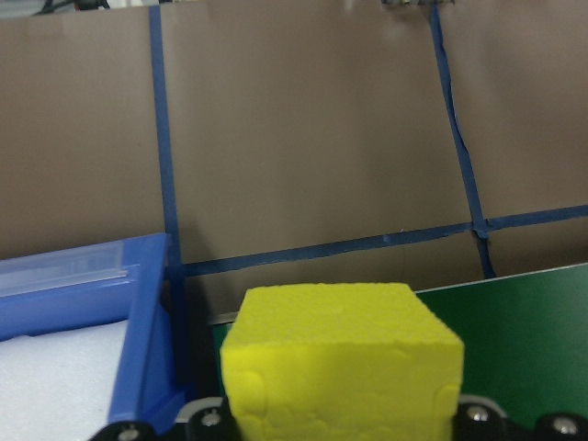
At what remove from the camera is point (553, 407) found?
249 mm

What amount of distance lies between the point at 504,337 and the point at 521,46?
0.801 ft

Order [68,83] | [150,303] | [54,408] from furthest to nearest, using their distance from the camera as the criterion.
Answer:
[68,83], [54,408], [150,303]

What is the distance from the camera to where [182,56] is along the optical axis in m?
0.34

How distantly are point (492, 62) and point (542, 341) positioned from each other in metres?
0.22

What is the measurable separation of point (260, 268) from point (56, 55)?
0.23 meters

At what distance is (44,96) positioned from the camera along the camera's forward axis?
330 mm

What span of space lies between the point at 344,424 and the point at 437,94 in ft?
0.98

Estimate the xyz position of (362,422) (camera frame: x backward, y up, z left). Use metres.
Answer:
(-0.107, -0.051, -0.016)

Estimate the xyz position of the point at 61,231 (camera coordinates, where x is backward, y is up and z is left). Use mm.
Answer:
(-314, -8, 175)

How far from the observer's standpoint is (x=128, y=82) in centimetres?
33.5

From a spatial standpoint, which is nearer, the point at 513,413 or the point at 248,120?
the point at 513,413

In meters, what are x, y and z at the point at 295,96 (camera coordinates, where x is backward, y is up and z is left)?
(-0.338, 0.099, 0.002)

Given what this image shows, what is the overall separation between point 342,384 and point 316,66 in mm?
289

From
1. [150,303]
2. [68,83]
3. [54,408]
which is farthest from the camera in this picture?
[68,83]

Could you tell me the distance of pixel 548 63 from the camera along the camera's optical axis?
351 mm

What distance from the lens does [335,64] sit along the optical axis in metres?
0.34

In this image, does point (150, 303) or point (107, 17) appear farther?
point (107, 17)

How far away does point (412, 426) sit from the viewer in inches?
4.25

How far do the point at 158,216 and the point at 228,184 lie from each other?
0.06 meters

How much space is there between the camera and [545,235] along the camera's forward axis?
32.9cm

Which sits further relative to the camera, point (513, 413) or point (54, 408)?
point (54, 408)

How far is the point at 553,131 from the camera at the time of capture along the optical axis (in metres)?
0.34
